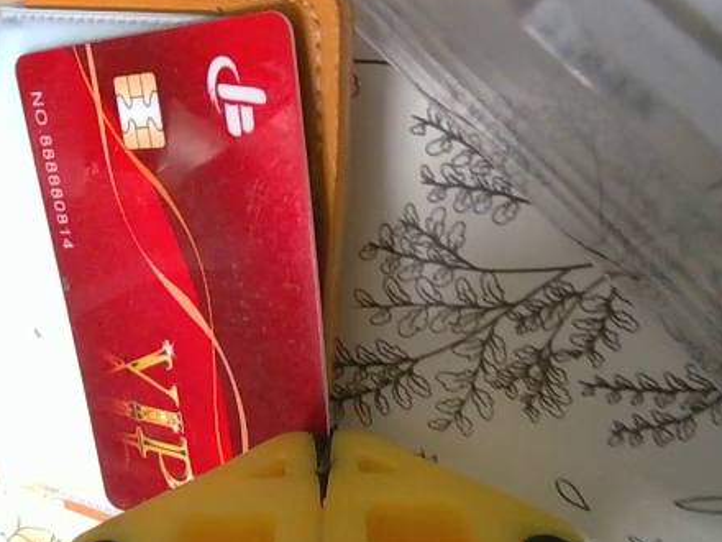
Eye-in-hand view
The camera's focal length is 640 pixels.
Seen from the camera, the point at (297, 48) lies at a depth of 8 centimeters.
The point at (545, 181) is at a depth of 9 centimeters.
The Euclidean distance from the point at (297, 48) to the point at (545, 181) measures 4 centimeters.
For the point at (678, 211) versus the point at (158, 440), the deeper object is the point at (158, 440).
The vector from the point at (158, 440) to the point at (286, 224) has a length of 5 centimeters.
